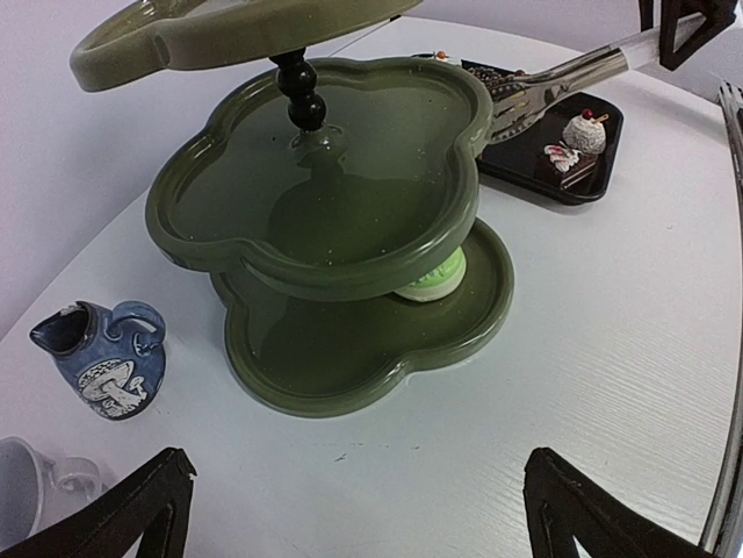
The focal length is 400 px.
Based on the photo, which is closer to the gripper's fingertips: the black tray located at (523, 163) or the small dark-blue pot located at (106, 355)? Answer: The small dark-blue pot
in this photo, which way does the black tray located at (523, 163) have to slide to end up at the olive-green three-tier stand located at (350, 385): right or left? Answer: Left
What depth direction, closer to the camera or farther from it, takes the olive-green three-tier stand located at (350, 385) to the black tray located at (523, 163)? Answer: Farther
